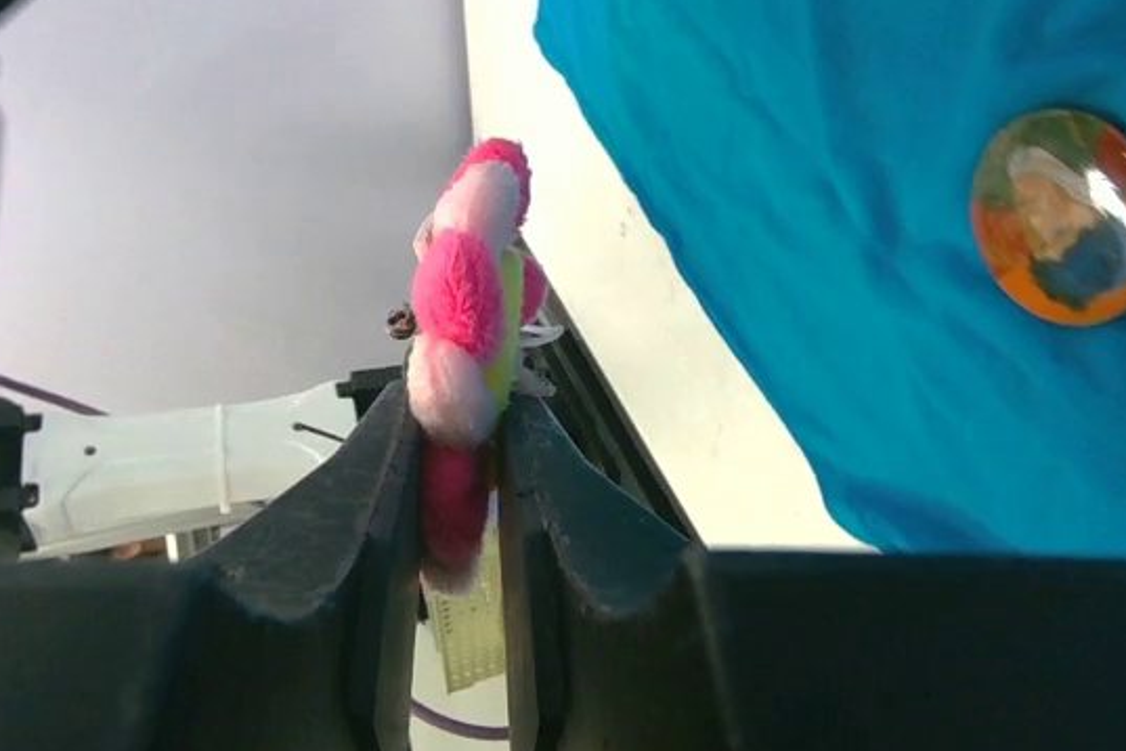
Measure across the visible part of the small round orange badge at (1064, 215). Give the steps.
Real span ≈ 4.3 cm
Edges: (1011, 124), (1123, 314)
Span in the image = √((1123 − 1011)² + (314 − 124)²) = 221 px
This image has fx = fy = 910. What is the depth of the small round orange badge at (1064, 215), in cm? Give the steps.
Distance = focal length × real span ÷ span in the image = 910 × 4.3 ÷ 221 = 17.7 cm
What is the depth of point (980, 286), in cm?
20.5
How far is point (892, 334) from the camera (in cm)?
24.4
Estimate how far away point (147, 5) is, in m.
0.71
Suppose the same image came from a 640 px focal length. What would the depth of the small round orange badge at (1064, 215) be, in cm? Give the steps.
Distance = focal length × real span ÷ span in the image = 640 × 4.3 ÷ 221 = 12.5 cm
